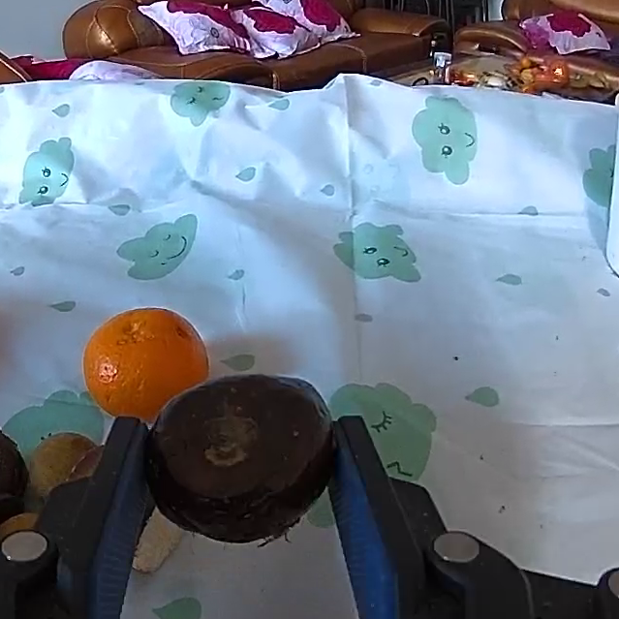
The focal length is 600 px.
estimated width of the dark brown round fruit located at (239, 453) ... 3.5 cm
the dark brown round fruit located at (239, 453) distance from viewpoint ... 10.7 cm
